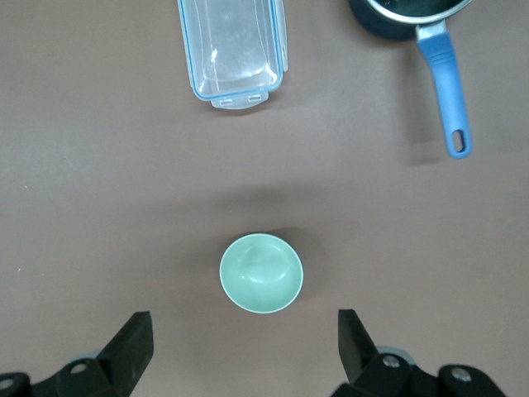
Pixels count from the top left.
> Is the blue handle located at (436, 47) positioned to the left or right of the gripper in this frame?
From what I can see, right.
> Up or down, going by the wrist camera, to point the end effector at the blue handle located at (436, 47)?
Direction: up.
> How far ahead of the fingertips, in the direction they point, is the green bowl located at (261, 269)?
The green bowl located at (261, 269): 15.1 inches.
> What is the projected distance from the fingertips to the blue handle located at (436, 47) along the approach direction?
10.2 inches in the pointing direction.
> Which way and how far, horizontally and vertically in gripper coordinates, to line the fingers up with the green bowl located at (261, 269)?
Shift 0.2 inches right and 4.2 inches down.
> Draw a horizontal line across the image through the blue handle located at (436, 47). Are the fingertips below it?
Yes.
